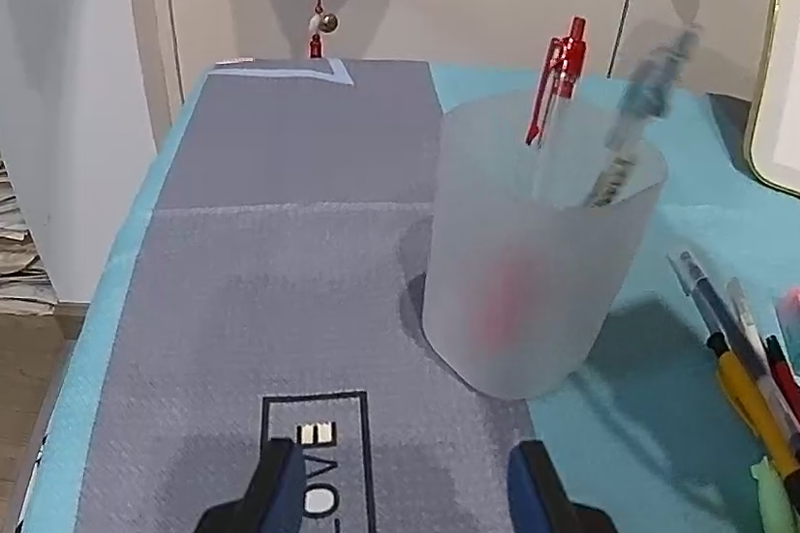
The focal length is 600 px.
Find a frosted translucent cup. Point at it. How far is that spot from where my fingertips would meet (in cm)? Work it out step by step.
Where the fingertips would meet: pixel (413, 461), depth ≈ 13.1 cm
Frosted translucent cup: pixel (526, 275), depth ≈ 18.2 cm
Ahead = object depth - fingertip depth = 18.2 - 13.1 = 5.1 cm
Right of the fingertips ≈ 3.5 cm
Down from the fingertips ≈ -4.5 cm
Total distance = √(ahead² + right² + down²) = √(5.1² + 3.5² + (-4.5)²) = 7.6 cm
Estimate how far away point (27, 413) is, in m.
0.768
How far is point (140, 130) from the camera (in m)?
0.624
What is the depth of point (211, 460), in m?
0.199
